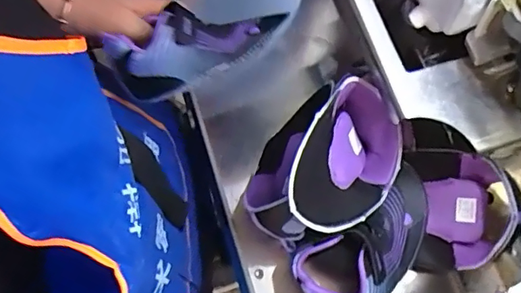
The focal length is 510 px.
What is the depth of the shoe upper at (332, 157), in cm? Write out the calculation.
Edge pixels: (381, 95), (256, 226)
Physical size ≈ 19.2 cm
Apparent size = √((381 - 256)² + (226 - 95)²) = 181 px
Depth = focal length × physical size / apparent size = 510 × 19.2 / 181 = 54.1 cm
